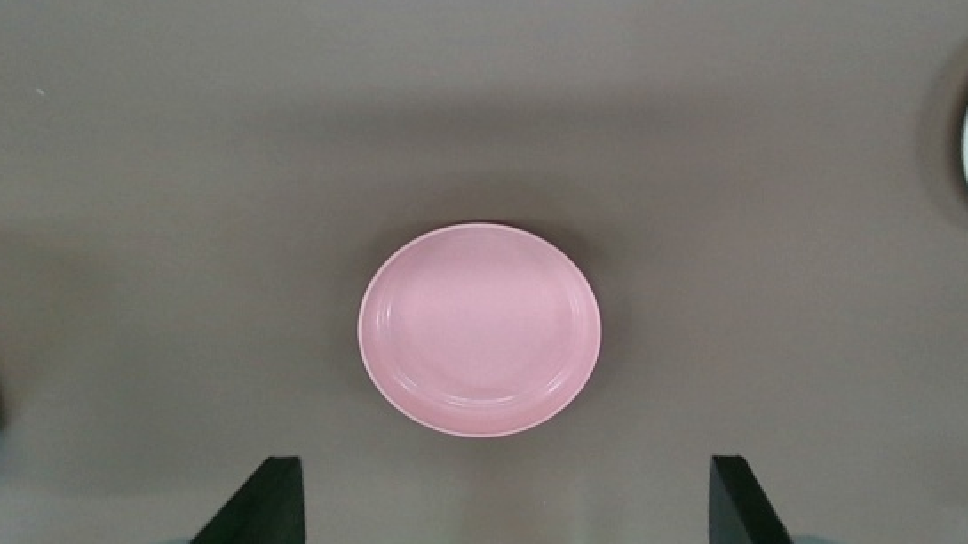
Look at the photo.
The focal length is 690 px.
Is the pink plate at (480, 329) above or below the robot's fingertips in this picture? above
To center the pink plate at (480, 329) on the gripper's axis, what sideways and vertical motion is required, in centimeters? left by 5.2 cm; down by 7.6 cm
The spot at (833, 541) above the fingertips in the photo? no
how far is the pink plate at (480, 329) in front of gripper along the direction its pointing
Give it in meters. 0.418 m
